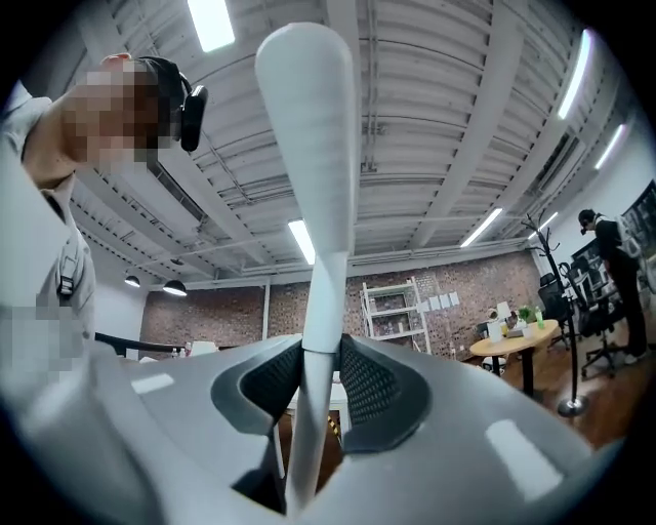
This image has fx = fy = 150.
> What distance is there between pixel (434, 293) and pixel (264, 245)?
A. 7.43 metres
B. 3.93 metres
B
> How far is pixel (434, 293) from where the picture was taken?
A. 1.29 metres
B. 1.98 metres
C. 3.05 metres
C
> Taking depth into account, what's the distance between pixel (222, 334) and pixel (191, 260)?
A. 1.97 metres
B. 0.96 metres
A
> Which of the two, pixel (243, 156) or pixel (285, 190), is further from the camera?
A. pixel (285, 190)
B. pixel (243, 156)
A
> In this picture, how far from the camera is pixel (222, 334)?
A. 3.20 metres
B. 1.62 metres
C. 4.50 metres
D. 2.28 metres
A
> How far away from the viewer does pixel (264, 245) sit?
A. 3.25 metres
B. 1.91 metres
A
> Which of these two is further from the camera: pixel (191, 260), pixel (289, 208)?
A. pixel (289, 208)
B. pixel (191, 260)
B
